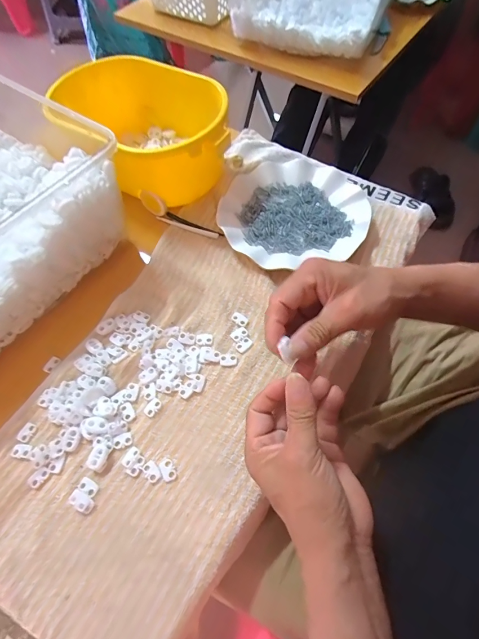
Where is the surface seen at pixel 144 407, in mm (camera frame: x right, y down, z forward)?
(-96, 89, 357)

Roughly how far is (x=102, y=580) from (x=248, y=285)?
31.4 cm

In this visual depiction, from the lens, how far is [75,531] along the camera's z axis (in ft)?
1.01

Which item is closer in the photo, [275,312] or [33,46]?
[275,312]

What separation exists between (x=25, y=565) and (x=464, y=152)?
1733mm

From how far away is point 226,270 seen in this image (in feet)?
1.42

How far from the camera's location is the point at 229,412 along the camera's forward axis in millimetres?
353

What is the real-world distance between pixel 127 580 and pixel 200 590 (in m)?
0.06

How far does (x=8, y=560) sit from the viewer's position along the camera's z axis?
0.30m

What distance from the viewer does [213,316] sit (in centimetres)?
40.4

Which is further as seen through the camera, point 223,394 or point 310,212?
point 310,212

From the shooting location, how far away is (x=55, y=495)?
12.68 inches

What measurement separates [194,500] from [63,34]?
7.654 ft

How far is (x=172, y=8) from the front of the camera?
772 millimetres

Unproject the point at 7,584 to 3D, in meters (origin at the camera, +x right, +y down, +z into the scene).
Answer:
(-0.191, 0.218, 0.291)

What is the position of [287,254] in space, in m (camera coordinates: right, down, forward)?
(0.058, -0.079, 0.433)

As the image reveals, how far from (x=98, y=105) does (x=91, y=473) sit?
497mm

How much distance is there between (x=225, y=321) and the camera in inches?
15.67

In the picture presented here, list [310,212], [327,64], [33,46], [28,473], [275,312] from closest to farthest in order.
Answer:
1. [275,312]
2. [28,473]
3. [310,212]
4. [327,64]
5. [33,46]

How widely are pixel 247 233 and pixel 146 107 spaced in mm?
273

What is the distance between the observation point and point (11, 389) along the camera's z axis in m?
0.44

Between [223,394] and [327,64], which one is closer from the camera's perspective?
[223,394]

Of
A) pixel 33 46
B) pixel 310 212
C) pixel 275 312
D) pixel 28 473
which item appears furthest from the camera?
pixel 33 46
